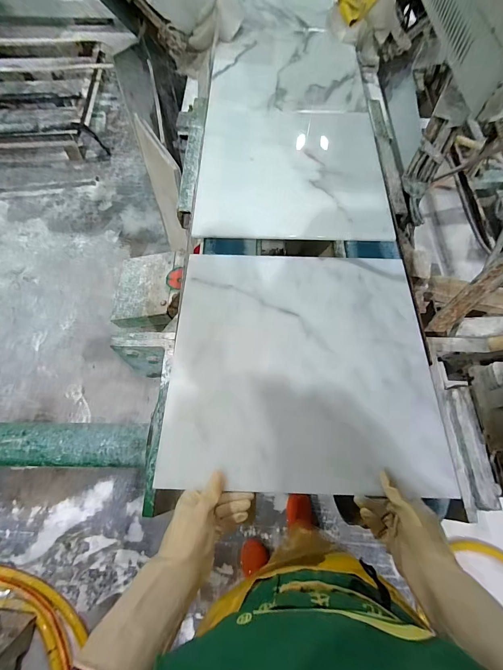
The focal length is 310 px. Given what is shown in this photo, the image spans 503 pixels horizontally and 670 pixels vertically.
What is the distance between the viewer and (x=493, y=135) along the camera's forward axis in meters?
1.351

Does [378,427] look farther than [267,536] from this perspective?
No

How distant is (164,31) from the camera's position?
1.012 m

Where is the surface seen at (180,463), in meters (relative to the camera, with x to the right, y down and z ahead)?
(-0.110, 0.200, 0.486)

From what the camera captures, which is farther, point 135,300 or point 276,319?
point 135,300

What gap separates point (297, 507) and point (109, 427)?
0.763 metres

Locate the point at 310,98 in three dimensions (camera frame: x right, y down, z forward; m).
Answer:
(0.171, -0.687, 0.911)

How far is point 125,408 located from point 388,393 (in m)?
1.107

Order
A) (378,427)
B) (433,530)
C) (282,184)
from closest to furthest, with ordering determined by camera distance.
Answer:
(433,530), (378,427), (282,184)

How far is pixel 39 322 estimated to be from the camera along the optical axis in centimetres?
143.1

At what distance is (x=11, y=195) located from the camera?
67.42 inches

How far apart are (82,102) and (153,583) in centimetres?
232.2

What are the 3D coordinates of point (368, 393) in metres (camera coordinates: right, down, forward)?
(0.202, 0.100, 0.540)

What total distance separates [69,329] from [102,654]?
4.420 ft

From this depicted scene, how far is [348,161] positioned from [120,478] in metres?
1.277

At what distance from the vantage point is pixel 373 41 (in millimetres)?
1026

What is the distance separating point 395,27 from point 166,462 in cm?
138.3

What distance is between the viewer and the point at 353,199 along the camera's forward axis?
73.8 cm

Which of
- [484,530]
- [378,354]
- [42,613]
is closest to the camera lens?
[378,354]

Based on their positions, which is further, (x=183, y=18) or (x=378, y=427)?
(x=183, y=18)

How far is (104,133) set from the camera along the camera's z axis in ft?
6.351

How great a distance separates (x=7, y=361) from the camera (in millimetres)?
1367

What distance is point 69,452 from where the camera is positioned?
24.24 inches
